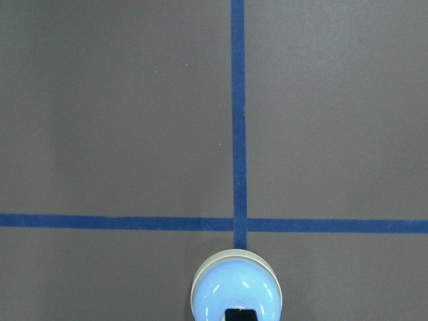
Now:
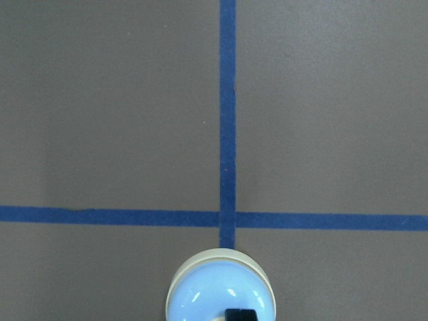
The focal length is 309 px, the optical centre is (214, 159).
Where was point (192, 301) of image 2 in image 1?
[212, 292]
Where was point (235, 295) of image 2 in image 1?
[249, 286]
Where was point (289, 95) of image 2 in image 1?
[290, 120]
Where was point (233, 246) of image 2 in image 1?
[245, 247]
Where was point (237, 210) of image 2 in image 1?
[248, 217]
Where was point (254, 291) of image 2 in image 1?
[264, 284]
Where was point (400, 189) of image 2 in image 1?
[386, 198]
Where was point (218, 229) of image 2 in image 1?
[232, 232]
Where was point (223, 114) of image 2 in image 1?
[235, 136]
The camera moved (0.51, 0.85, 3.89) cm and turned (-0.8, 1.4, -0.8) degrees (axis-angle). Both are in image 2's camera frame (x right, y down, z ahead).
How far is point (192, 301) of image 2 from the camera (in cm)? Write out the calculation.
Match in image 1: (212, 292)
Lens distortion: small
With the camera's turn undone = (212, 292) rotated by (0.8, -1.4, 0.8) degrees = (203, 287)
Shift in y = 287 - 301 = -14 px
Pixels from centre = 287 - 159 = 128 px
Depth = (focal length * move down - pixels from centre * move ahead) / shift = (309 * 0.85 - 128 * 3.89) / (-14) = (262.65 - 497.92) / (-14) = -235.27 / (-14) = 16.8 cm
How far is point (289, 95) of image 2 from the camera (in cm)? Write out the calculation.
Match in image 1: (290, 120)
Lens distortion: small
With the camera's turn undone = (290, 120) rotated by (0.8, -1.4, 0.8) degrees = (283, 117)
Shift in y = 117 - 95 = 22 px
Pixels from centre = 117 - 159 = -42 px
Depth = (focal length * move down - pixels from centre * move ahead) / shift = (309 * 0.85 - (-42) * 3.89) / 22 = (262.65 - (-163.38)) / 22 = 426.03 / 22 = 19.4 cm
